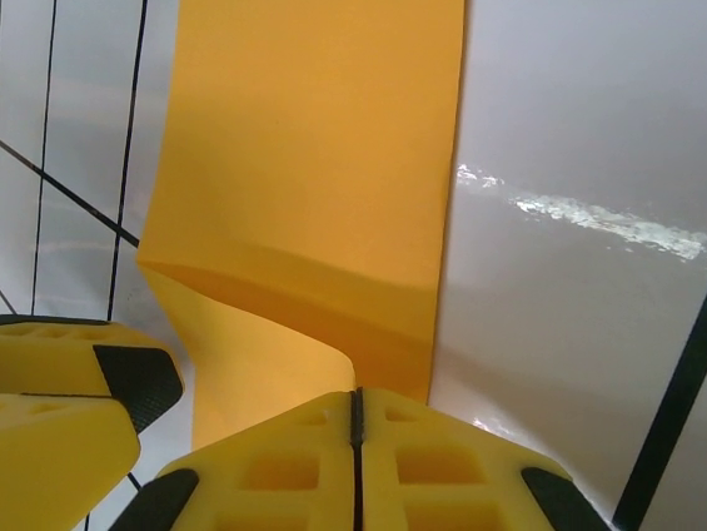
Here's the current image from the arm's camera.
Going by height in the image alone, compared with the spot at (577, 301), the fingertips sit lower.
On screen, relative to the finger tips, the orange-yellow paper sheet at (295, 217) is higher.
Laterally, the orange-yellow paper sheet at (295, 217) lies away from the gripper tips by 1.6 cm to the left.
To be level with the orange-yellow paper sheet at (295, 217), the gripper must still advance 5.3 cm.
